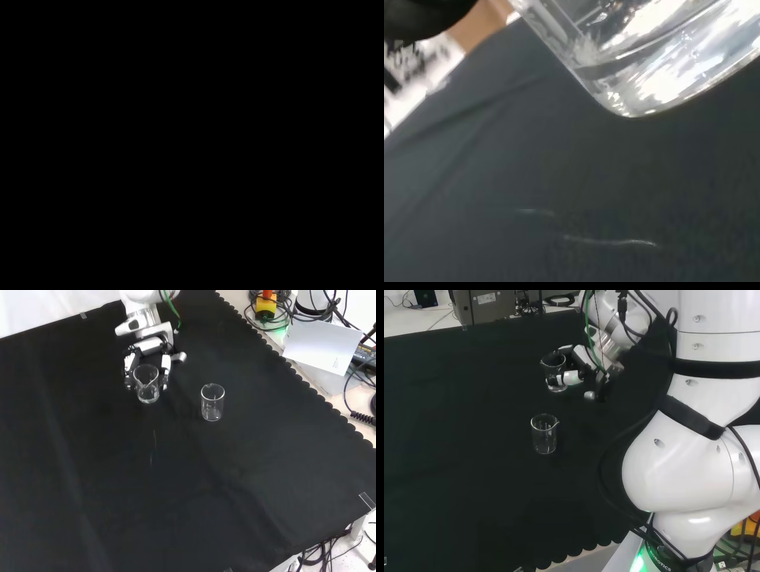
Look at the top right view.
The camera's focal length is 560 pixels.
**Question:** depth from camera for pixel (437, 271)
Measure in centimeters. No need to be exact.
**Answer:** around 32 centimeters

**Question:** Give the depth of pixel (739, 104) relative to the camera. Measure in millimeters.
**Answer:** around 276 millimeters

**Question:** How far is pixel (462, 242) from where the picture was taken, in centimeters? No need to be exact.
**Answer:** around 33 centimeters

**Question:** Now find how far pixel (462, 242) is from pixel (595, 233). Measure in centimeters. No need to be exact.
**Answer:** around 11 centimeters

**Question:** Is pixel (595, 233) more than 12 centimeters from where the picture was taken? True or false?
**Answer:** true

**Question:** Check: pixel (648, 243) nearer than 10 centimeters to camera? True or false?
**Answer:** false

